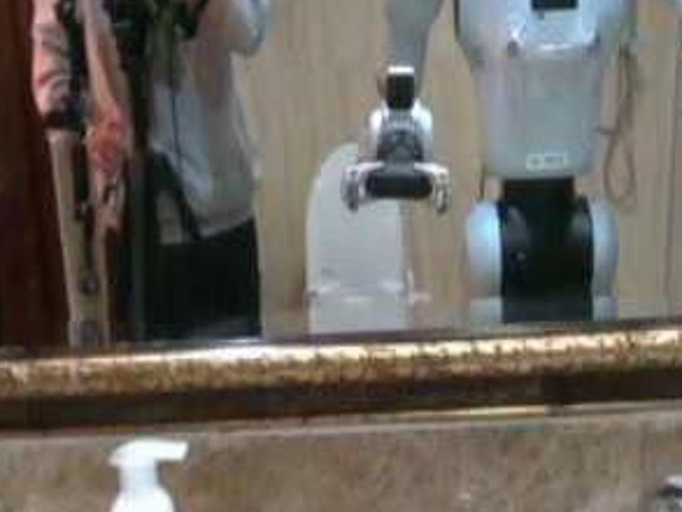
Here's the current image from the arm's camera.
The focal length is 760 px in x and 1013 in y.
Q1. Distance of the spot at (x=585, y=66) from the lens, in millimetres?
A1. about 892 millimetres

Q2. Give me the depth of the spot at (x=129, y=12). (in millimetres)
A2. about 1153 millimetres

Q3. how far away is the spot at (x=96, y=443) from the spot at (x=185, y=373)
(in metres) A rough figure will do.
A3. about 0.07 metres

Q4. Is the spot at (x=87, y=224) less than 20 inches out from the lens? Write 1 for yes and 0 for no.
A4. 0

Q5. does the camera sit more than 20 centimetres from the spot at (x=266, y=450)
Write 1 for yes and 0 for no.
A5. 1

